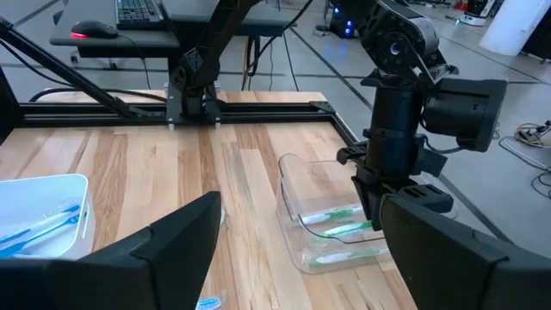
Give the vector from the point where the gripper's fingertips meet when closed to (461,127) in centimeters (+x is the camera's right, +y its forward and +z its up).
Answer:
(18.6, 18.4, 4.8)

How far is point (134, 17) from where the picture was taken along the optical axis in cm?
98.1

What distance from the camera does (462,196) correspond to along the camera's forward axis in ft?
6.503

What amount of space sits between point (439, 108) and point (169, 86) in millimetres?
657

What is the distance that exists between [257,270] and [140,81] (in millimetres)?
2555

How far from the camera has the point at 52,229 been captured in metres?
0.386

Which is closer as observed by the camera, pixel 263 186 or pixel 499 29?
pixel 263 186

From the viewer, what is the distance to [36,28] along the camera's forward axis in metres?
2.887

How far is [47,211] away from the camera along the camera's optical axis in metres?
0.403

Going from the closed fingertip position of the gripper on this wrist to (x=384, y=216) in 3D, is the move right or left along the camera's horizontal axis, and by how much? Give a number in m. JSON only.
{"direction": "right", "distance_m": 0.030}

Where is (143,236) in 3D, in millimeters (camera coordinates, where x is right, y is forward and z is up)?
(-32, 68, -20)

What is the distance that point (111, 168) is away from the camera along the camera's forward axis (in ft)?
1.721

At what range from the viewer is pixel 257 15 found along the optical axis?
1.114 m

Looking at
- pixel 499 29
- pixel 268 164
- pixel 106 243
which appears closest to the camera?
pixel 106 243

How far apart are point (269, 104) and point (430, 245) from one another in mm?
735

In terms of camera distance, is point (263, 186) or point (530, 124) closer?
point (263, 186)

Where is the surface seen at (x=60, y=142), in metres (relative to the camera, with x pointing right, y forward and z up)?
(-0.434, 0.558, 0.027)

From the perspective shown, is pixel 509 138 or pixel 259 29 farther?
pixel 509 138

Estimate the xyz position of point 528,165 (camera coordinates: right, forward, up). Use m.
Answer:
(2.230, 2.444, -0.086)

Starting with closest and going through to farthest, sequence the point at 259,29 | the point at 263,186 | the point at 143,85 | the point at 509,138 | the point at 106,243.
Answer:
the point at 106,243
the point at 263,186
the point at 259,29
the point at 143,85
the point at 509,138

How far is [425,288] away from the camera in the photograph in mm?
79

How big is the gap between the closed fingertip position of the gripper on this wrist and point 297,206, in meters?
0.418

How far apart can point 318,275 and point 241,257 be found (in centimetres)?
11.8

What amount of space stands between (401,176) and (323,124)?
0.425 meters

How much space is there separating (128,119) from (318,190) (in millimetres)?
454

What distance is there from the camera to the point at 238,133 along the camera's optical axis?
0.680 meters

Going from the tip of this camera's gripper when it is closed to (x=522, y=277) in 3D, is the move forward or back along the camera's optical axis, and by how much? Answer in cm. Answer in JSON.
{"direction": "back", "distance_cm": 5.7}
